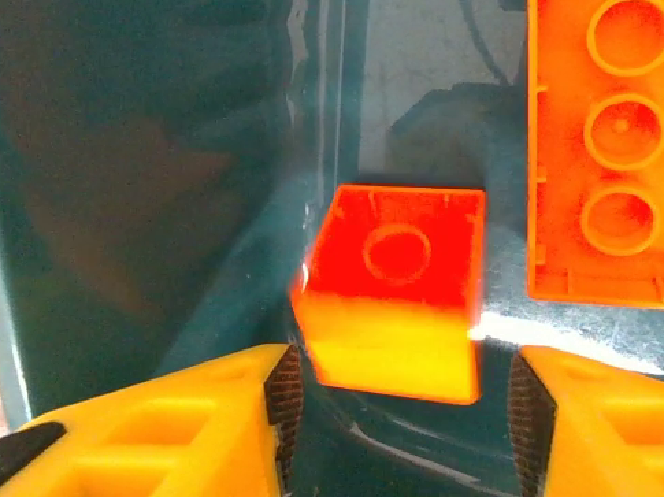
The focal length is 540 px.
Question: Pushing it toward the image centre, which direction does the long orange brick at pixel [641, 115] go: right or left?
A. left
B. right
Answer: A.

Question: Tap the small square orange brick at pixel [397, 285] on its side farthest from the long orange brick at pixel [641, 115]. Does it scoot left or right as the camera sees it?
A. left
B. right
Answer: B.

